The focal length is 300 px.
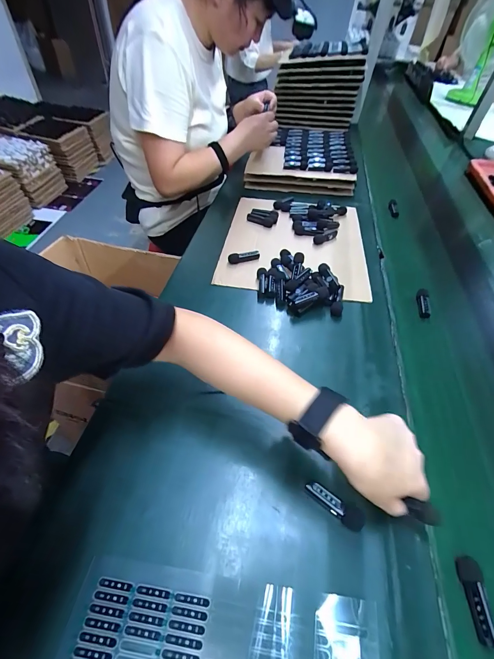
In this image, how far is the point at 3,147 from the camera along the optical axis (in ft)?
6.85

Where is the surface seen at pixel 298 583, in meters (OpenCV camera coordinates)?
(0.048, 0.238, 0.282)

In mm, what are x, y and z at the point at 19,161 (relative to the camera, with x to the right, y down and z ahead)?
(-1567, -1157, 2063)

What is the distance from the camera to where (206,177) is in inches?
30.73

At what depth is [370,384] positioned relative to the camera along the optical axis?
17.17 inches

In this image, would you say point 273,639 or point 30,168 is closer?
point 273,639

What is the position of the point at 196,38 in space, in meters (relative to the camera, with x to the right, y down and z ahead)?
(-0.121, -0.692, 0.714)

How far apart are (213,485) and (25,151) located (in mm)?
2795

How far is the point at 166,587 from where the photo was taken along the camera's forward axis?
0.28m

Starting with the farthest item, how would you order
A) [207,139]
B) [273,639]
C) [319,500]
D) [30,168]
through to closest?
1. [30,168]
2. [207,139]
3. [319,500]
4. [273,639]

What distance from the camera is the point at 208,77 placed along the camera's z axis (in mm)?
811

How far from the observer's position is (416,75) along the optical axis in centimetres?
185.6

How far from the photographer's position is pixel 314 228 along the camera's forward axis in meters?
0.68

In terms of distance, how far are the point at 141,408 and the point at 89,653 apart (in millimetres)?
219

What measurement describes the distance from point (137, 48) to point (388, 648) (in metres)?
0.97

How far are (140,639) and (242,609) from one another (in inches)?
3.52

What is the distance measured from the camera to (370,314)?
51.8 centimetres

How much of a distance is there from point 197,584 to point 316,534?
0.12 meters

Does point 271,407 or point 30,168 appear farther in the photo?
point 30,168

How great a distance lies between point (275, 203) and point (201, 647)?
0.78 meters

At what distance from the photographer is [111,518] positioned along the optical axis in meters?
0.30

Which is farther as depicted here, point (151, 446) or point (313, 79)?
point (313, 79)

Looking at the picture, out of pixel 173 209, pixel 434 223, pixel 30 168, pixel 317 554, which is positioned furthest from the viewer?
pixel 30 168
